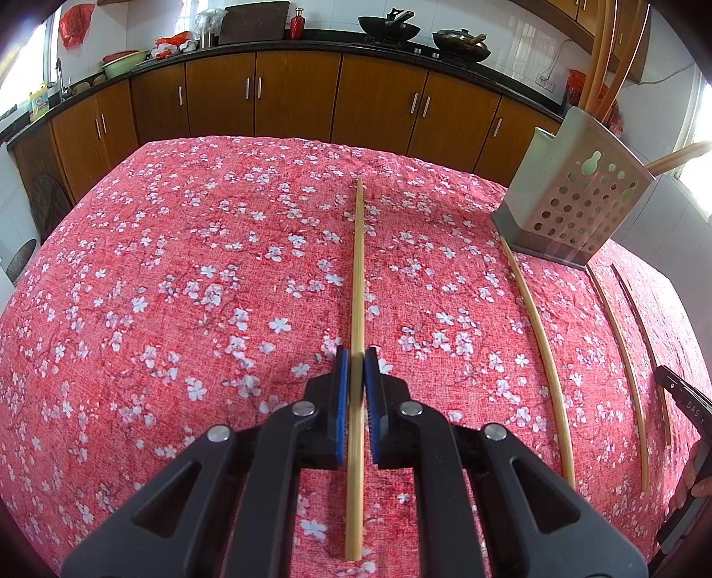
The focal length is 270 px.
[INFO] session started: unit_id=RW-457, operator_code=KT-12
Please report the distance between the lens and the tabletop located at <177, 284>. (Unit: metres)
0.142 m

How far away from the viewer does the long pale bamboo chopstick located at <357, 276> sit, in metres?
0.163 m

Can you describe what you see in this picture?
My gripper's dark jaws are around a pale wooden stick on a red floral cloth, with more sticks and a perforated utensil holder to the right and a kitchen counter with pans behind.

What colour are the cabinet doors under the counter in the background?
Brown

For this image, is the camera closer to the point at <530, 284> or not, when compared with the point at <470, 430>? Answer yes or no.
No

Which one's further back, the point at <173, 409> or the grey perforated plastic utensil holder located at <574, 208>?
The grey perforated plastic utensil holder located at <574, 208>

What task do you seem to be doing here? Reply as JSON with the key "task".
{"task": "picking up long wooden sticks from the table, probably to put them in the utensil holder"}

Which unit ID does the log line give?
RW-457

